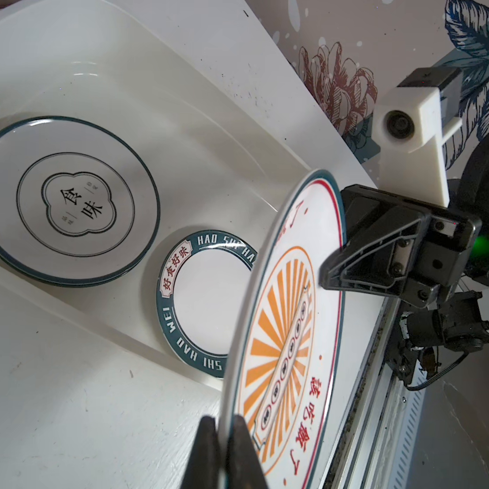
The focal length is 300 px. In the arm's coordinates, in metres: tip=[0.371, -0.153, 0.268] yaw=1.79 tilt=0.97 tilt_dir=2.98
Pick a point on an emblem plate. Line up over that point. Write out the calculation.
Emblem plate: at (65, 202)
Where the gripper would land: (96, 407)
Gap right in the picture ≈ -0.062 m
Gap up in the picture ≈ 0.189 m
Picture right, in the arm's axes = (cos(yaw), sin(yaw)) = (cos(1.79), sin(1.79)) = (-0.217, 0.976)
Picture up, in the arm's axes = (-sin(yaw), cos(yaw)) = (-0.976, -0.217)
Move = gap right × picture right + gap up × picture up = -0.062 × (-0.217, 0.976) + 0.189 × (-0.976, -0.217) = (-0.171, -0.102) m
Target = tip + move = (0.371, -0.153) + (-0.171, -0.102) = (0.200, -0.255) m
Distance to move = √((-0.171)² + (-0.102)²) = 0.199 m
Lined up already (within 0.02 m)? 0.199 ≥ 0.02, so no
